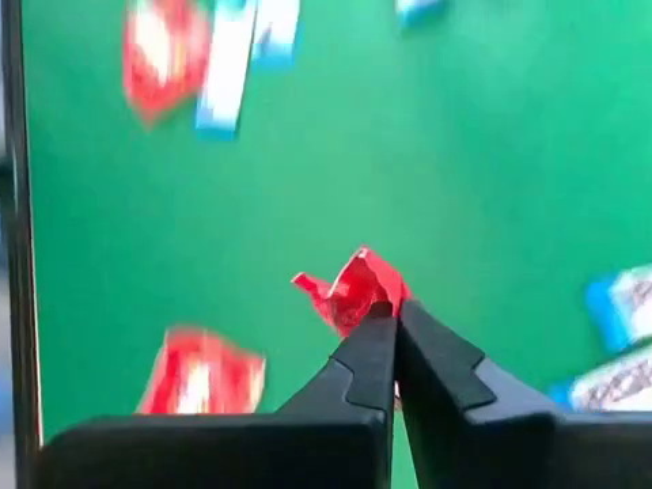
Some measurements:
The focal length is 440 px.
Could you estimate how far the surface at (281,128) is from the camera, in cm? 30.1
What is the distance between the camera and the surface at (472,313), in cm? 24.1
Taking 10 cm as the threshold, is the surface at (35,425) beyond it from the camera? Yep
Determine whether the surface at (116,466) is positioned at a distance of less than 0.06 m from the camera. Yep
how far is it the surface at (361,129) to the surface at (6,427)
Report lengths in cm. 32.3
